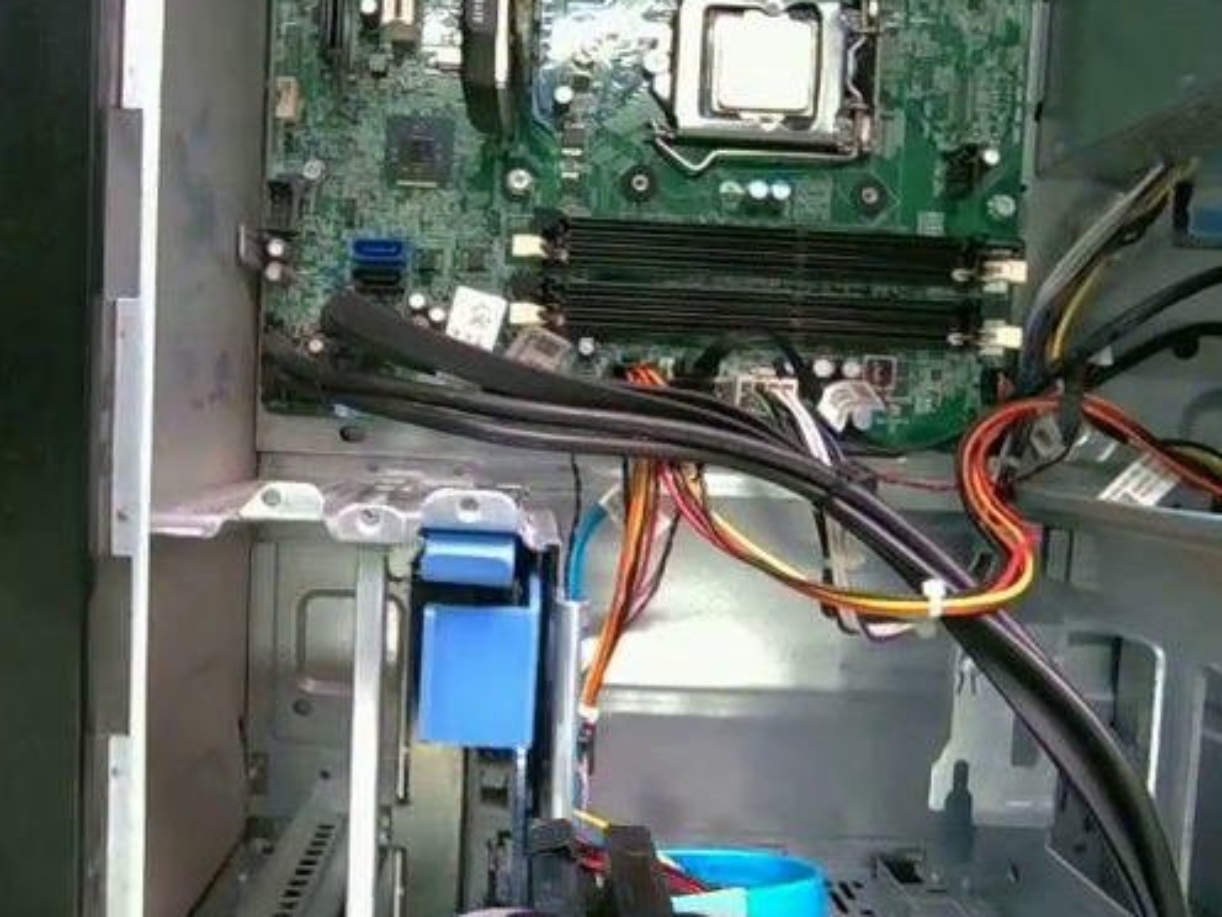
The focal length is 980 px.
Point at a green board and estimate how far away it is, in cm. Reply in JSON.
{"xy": [957, 18], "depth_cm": 31.3}
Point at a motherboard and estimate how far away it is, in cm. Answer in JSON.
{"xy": [599, 119], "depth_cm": 31.3}
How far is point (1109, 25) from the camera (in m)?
0.287
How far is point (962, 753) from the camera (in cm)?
28.2
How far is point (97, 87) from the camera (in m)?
0.159
